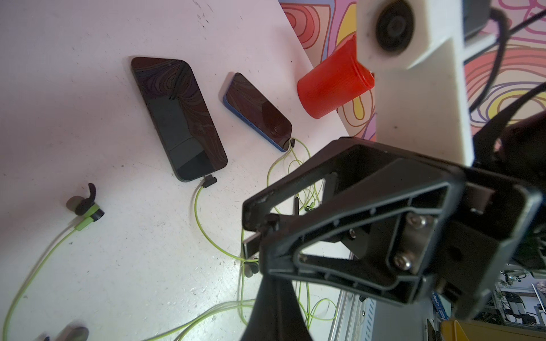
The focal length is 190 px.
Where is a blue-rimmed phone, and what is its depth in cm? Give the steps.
Position in the image: (256, 111)
Endpoints: (229, 85), (289, 143)
Size in the image = sqrt((289 - 229)^2 + (143 - 85)^2) = 83 px
Actual size ≈ 14.4 cm
Depth = focal length * actual size / size in the image = 190 * 14.4 / 83 = 33.0 cm
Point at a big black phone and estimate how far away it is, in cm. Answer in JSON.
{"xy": [178, 117], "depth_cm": 23.9}
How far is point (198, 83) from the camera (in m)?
0.278
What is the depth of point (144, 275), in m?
0.180
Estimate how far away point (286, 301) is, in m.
0.070
